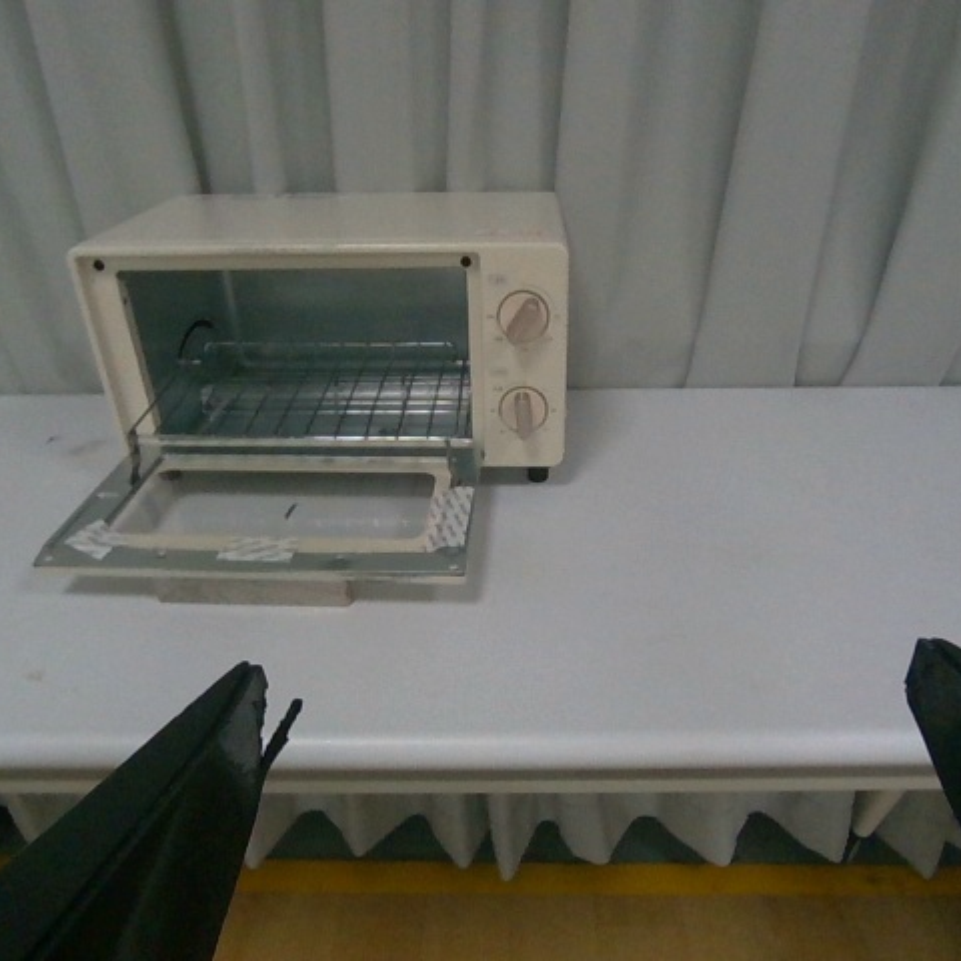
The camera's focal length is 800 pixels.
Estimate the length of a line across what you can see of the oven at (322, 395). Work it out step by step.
Actual size ≈ 35.2 cm
Opposite edges: (109, 397), (564, 393)
Apparent size = √((564 − 109)² + (397 − 393)²) = 455 px
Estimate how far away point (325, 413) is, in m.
0.684
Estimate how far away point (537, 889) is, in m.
0.994
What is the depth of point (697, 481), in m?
0.686
